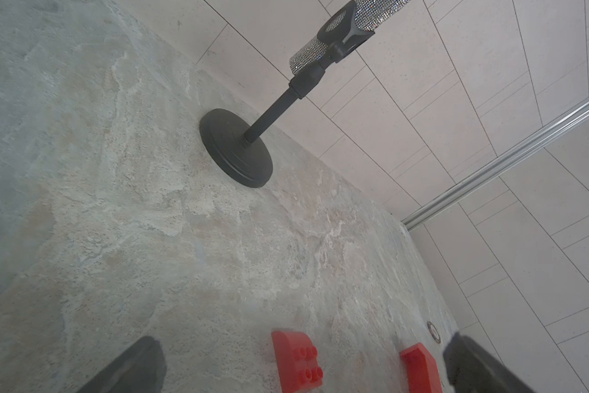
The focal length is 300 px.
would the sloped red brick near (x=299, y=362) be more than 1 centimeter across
Yes.
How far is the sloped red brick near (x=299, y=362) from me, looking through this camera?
24.0 centimeters.
